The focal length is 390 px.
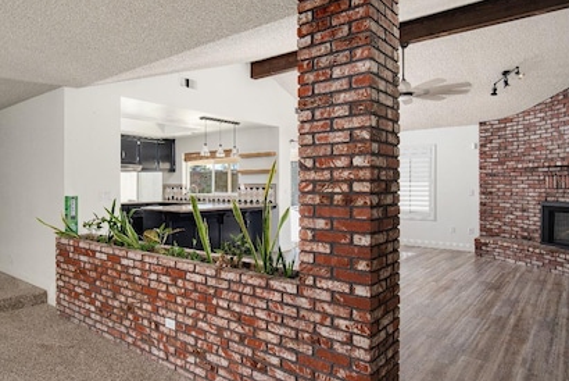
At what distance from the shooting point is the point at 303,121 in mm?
2273

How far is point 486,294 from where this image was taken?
5.07 meters

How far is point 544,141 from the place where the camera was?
22.5 ft

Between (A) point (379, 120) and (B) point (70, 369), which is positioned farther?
(B) point (70, 369)

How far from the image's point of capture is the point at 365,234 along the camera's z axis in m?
2.03

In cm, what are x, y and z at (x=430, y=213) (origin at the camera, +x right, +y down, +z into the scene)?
(303, 49, 884)

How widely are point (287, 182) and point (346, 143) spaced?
5.81 metres

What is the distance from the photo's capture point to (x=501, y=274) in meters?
6.23

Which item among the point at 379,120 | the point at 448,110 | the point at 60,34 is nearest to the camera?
the point at 379,120

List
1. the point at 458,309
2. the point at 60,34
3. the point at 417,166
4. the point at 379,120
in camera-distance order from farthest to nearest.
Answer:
1. the point at 417,166
2. the point at 458,309
3. the point at 60,34
4. the point at 379,120

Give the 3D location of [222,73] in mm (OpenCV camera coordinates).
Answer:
(-1060, -1950, 6447)

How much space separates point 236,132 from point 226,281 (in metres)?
6.29

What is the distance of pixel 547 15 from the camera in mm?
4415

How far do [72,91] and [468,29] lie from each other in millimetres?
4210

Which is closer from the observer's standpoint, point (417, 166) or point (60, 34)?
point (60, 34)

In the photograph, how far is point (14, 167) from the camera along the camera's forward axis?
4915mm

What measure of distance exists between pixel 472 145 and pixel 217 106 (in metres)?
5.22

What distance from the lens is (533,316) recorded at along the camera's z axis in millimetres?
4300

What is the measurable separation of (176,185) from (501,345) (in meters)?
7.88

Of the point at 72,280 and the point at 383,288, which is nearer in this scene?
the point at 383,288

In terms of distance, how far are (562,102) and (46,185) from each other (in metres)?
7.43

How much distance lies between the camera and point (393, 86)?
2304 mm

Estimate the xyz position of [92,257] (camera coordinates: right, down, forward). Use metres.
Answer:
(-1.81, 0.63, 3.46)
